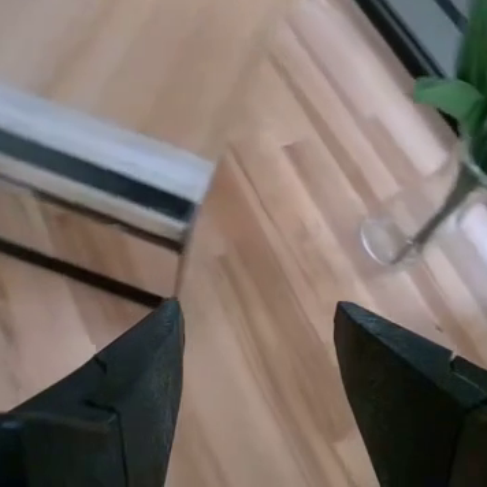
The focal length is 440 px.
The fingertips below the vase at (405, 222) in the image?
Yes.
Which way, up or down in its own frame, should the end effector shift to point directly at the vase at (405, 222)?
Go down.
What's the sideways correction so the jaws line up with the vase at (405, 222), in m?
About 0.152 m to the right.
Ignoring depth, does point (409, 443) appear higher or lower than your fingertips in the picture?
Point (409, 443) is lower in the picture.
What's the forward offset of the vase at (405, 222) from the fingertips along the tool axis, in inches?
11.1 in from the fingertips.
